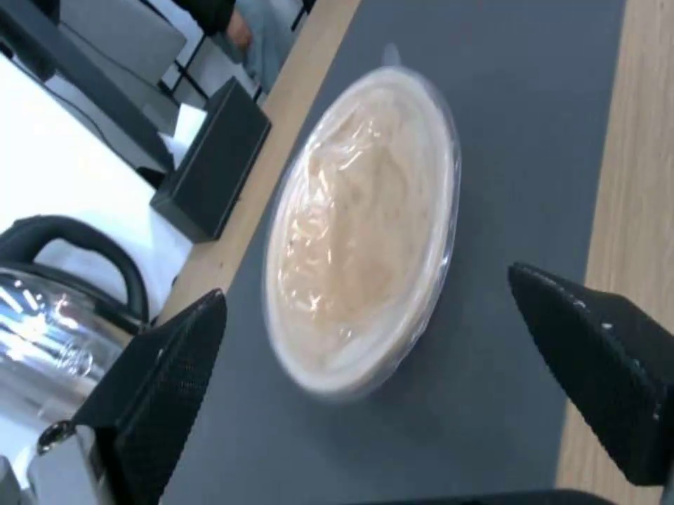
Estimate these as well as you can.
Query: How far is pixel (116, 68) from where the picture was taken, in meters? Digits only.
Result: 1.479
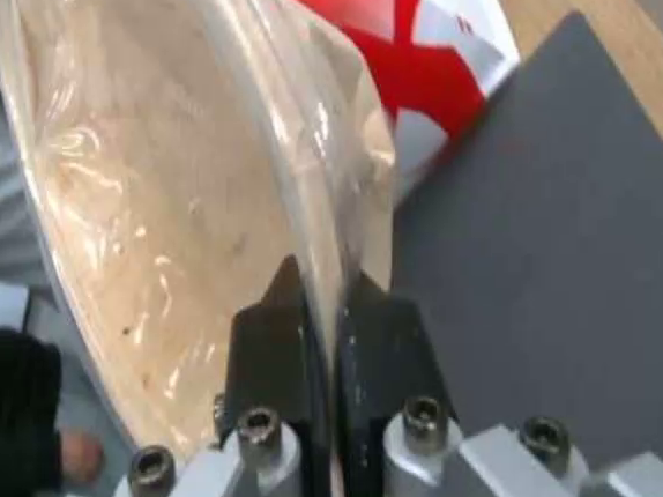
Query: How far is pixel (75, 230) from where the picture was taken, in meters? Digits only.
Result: 0.195
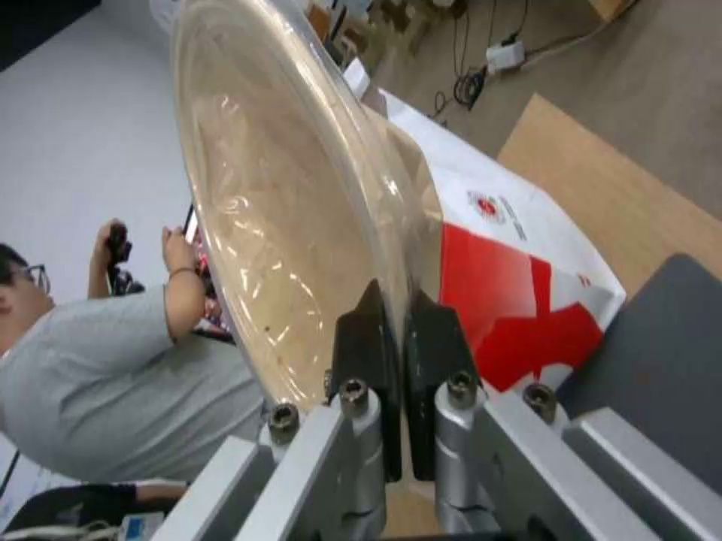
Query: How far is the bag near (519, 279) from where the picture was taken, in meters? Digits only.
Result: 0.329
